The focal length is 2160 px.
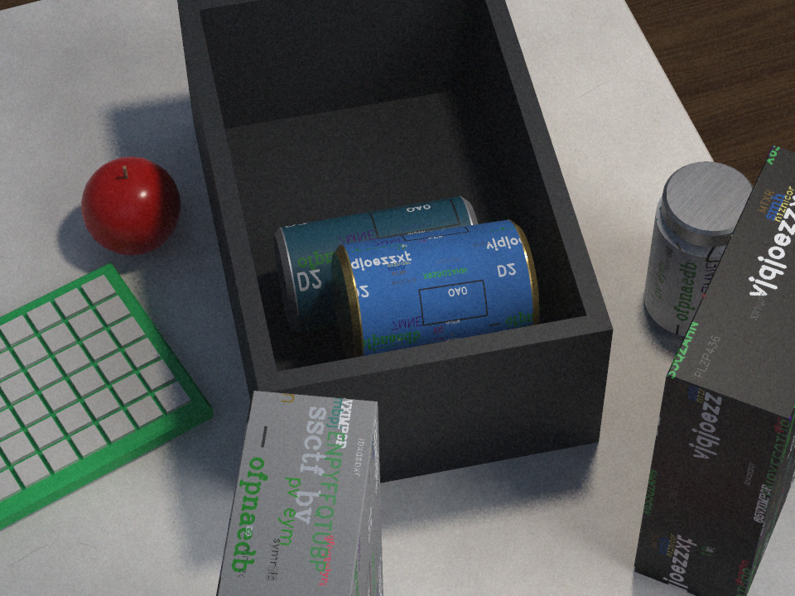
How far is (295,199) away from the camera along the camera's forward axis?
1.407 metres

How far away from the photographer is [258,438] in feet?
3.236

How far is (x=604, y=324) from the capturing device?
3.955ft

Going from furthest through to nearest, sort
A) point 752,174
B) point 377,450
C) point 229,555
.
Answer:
point 752,174
point 377,450
point 229,555

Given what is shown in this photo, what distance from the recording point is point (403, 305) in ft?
4.038

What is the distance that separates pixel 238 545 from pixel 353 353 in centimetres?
30.4

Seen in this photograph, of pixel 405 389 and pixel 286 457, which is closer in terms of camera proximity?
pixel 286 457

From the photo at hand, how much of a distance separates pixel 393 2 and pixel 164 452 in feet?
1.059

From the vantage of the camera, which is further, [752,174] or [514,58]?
[752,174]

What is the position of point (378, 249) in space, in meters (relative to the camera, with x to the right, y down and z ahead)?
(-0.011, -0.028, 1.245)

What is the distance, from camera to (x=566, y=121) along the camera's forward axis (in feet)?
4.748

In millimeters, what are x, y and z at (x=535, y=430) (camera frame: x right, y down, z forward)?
(81, 78, 1275)

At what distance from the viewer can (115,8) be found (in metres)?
1.510

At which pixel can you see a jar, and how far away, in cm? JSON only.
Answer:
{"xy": [691, 238], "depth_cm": 126.4}

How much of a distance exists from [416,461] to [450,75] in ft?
0.986

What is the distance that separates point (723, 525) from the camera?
1.168 m

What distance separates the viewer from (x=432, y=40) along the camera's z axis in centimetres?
141.5

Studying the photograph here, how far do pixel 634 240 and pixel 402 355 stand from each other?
255 mm
